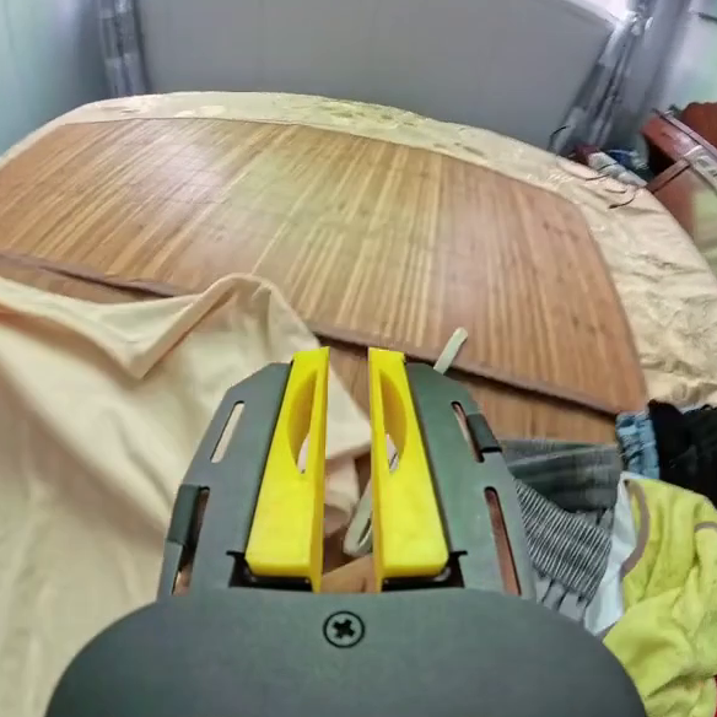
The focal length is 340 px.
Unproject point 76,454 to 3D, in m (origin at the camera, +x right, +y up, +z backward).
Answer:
(-0.303, -0.101, -0.284)

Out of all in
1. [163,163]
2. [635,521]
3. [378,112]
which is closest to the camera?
[635,521]

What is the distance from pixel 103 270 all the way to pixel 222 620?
0.56 m

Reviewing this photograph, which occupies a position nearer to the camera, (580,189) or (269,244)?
(269,244)

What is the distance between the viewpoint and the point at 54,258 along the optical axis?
433 mm

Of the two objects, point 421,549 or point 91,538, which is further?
point 91,538

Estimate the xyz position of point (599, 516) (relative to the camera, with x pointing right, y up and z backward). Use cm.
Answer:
(21.6, -13.8, -24.2)

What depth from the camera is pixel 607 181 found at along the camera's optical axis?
93.0cm

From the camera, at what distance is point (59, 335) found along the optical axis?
0.35 meters

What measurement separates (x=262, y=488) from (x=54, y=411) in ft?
1.32

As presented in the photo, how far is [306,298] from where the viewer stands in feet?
1.43

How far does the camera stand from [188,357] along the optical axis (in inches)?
14.35

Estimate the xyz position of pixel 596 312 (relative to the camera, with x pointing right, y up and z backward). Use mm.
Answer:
(408, 82, -507)

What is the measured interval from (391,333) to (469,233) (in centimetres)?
29.4

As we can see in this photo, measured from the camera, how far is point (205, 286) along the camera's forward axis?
42.6 cm

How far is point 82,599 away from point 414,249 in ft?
2.02

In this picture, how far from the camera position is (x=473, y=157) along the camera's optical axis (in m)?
0.81

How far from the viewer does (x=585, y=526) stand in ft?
0.74

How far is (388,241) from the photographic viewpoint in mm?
526

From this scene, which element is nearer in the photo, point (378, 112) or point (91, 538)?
point (91, 538)

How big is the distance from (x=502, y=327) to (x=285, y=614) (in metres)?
0.46

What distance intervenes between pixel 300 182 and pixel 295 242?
19.5 centimetres

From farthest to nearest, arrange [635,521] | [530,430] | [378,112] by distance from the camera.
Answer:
1. [378,112]
2. [530,430]
3. [635,521]
